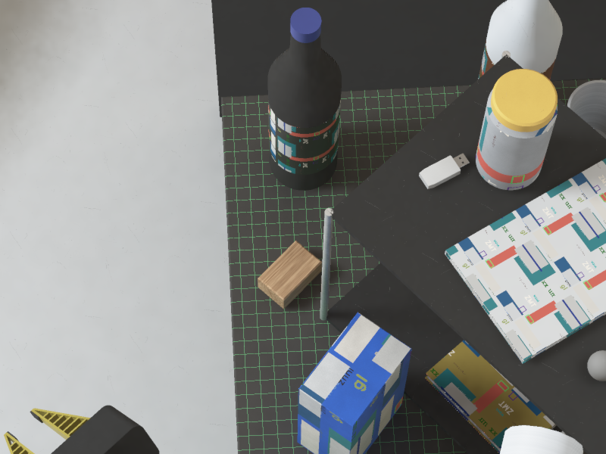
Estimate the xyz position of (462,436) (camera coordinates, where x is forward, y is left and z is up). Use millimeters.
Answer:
(1851, -166, -219)

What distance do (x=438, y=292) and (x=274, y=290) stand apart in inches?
11.92

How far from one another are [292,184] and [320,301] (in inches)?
6.32

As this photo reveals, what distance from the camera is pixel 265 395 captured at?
1.875 meters

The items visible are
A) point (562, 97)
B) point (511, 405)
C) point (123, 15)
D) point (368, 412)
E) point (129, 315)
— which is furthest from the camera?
point (123, 15)

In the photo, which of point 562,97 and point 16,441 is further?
point 562,97

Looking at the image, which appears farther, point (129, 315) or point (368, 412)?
point (129, 315)

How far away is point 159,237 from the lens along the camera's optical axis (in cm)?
263.6

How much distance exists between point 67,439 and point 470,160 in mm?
460

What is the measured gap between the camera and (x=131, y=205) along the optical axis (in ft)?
8.720

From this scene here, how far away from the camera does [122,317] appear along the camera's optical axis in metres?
2.583

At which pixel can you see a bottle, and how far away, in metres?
[304,107], 1.802 metres

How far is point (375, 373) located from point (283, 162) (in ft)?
1.041

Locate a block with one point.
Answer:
(289, 275)

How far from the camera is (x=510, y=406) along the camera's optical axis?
6.067 ft

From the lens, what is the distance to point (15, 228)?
2.640 meters

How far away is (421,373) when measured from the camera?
1879 millimetres

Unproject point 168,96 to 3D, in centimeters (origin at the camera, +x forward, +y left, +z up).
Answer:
(273.5, 20.7, 20.1)

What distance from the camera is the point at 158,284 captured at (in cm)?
260.5
